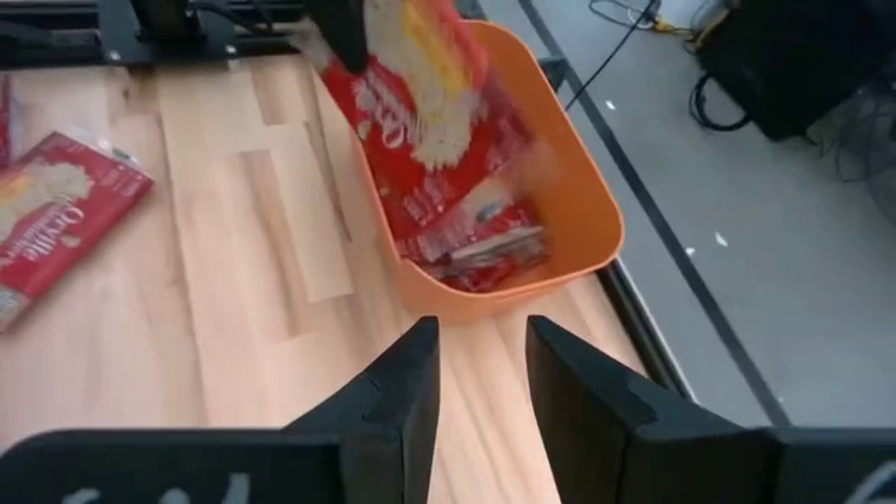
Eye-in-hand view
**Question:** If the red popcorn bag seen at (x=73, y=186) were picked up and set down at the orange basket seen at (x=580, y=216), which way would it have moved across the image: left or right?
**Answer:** right

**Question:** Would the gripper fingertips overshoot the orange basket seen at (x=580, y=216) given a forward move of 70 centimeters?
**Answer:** Yes

